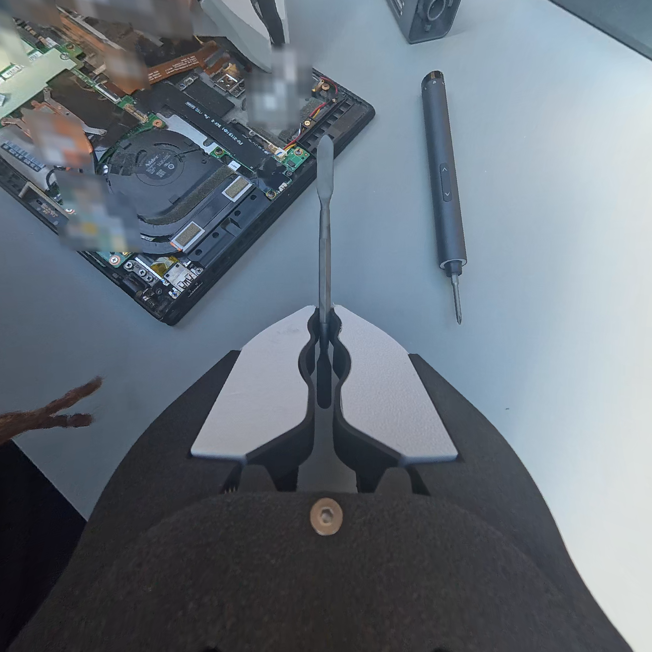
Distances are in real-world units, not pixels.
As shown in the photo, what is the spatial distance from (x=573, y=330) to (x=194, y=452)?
8.75 inches

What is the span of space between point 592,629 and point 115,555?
7.7 cm

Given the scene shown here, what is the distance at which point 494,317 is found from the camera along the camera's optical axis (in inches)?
6.98

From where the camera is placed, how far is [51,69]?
0.656ft

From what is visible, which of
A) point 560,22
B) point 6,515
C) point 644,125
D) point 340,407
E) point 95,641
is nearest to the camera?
point 95,641

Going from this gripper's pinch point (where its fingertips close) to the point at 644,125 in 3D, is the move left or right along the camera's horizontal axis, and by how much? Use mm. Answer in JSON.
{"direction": "right", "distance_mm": 251}

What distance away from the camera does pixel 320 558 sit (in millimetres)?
45

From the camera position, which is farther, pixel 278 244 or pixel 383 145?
pixel 383 145

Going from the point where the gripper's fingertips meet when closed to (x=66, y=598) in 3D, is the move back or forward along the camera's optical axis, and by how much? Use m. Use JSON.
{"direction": "back", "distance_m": 0.102}

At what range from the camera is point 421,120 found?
212 millimetres

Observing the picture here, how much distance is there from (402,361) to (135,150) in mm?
221

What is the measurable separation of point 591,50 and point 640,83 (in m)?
0.049

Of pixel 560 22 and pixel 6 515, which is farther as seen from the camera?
pixel 560 22

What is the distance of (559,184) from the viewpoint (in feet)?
0.661

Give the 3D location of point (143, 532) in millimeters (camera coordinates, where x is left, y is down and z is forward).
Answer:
(33, 38, 50)

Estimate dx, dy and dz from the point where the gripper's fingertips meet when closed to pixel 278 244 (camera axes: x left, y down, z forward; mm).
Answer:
(32, -47, 42)

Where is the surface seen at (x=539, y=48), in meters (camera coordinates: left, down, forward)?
(-0.181, -0.236, 0.233)

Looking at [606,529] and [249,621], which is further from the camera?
[606,529]

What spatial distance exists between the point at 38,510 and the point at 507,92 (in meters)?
0.477

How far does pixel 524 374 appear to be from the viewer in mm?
169

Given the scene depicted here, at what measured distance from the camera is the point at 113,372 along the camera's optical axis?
16.4 centimetres

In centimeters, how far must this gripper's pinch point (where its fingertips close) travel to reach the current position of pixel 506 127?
21.4

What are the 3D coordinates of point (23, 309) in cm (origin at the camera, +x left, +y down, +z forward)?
(18.8, -1.0, 17.1)

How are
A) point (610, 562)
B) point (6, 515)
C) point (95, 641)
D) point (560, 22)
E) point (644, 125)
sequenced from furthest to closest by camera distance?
point (560, 22) > point (644, 125) > point (6, 515) > point (610, 562) > point (95, 641)

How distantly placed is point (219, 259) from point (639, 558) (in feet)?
0.946

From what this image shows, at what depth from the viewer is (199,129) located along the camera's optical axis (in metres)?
0.194

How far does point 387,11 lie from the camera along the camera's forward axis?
0.782ft
